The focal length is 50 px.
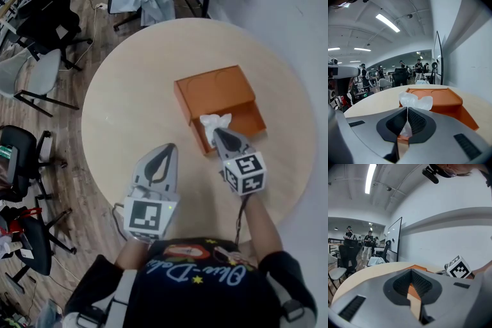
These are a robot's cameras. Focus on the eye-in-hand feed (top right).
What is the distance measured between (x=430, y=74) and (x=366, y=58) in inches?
276.43

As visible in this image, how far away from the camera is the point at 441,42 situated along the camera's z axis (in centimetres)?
89.8

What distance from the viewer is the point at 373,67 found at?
498.1 centimetres

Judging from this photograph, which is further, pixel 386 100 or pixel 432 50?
pixel 432 50

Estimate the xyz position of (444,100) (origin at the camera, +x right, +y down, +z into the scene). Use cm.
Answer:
(13.6, 7.0, 15.9)

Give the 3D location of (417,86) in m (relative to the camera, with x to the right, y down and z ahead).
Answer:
(0.099, 0.051, 0.607)

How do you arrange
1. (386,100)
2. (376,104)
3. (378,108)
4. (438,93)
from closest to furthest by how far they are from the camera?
(438,93) < (378,108) < (376,104) < (386,100)

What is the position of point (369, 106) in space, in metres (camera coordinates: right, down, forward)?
(-0.269, 0.163, 0.242)

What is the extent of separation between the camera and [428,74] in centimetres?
224.0

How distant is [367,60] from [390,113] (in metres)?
7.11

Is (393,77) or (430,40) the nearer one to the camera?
(393,77)

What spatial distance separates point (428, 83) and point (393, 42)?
12.331 ft

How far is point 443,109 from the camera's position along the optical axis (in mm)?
141

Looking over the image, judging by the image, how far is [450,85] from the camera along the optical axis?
96.6cm

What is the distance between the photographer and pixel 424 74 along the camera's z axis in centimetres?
227.2

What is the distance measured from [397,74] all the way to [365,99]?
1078mm

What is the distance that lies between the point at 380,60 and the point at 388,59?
1.04m

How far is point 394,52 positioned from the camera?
121.79 inches

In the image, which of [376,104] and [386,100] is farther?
[386,100]

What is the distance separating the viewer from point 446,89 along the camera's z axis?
0.827ft

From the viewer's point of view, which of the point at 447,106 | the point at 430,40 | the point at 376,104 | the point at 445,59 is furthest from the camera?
the point at 430,40

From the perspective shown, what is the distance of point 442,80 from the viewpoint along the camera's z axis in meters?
0.77

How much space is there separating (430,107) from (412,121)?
6.5 cm
